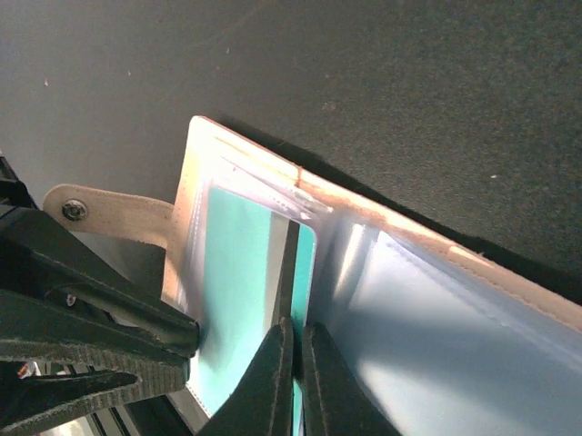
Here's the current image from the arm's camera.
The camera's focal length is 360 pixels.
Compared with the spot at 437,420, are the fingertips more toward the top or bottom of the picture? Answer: top
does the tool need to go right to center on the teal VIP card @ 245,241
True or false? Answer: false
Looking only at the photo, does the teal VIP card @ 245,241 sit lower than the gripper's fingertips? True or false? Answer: false
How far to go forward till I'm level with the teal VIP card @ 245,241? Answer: 0.027 meters
